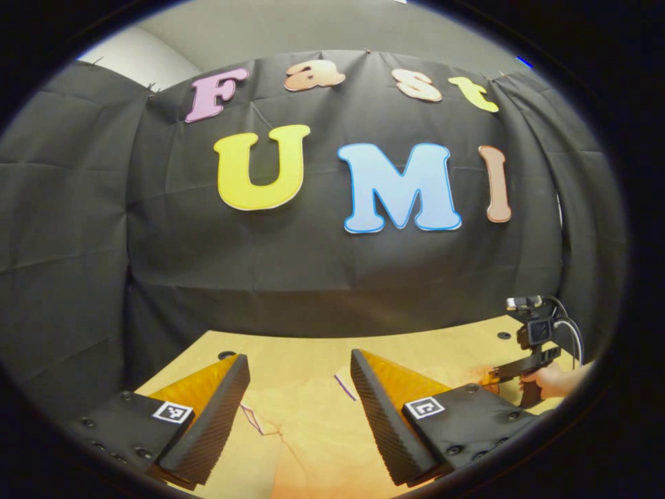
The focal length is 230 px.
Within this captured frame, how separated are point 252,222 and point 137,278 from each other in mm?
626

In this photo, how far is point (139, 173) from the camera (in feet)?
2.15

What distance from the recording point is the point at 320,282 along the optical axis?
26.75 inches

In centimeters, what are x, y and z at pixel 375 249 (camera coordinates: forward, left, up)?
(67.3, -13.2, 0.2)

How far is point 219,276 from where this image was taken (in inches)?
26.65

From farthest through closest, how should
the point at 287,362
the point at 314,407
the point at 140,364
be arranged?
the point at 140,364, the point at 287,362, the point at 314,407

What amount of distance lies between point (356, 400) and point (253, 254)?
0.56 metres

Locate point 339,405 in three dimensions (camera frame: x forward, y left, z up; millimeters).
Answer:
(357, -32, -367)

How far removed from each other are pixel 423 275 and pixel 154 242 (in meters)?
1.00

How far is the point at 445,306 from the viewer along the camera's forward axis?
0.69 metres

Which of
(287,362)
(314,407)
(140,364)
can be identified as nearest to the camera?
(314,407)

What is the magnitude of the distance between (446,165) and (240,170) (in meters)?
0.72

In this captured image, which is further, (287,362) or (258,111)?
(258,111)

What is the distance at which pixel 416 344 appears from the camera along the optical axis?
605mm

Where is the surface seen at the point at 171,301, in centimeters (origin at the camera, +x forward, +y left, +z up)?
(68.0, 62.5, -23.5)

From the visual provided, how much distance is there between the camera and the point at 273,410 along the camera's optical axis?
32.8cm

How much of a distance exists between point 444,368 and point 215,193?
0.94m

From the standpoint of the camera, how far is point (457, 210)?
670 mm

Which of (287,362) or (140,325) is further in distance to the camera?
(140,325)

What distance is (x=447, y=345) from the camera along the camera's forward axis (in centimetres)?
56.8

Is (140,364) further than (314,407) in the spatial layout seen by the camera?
Yes

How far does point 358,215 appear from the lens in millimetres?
667

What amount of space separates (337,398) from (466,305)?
0.59 metres
